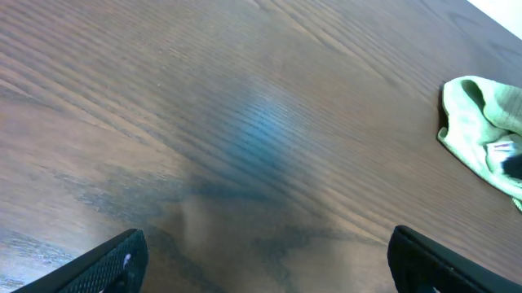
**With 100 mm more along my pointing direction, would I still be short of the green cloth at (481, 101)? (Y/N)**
Y

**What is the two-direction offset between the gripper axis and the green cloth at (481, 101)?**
right by 287 mm / down by 25 mm

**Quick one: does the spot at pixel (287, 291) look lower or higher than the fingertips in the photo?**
lower

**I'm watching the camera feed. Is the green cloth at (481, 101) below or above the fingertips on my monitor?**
above

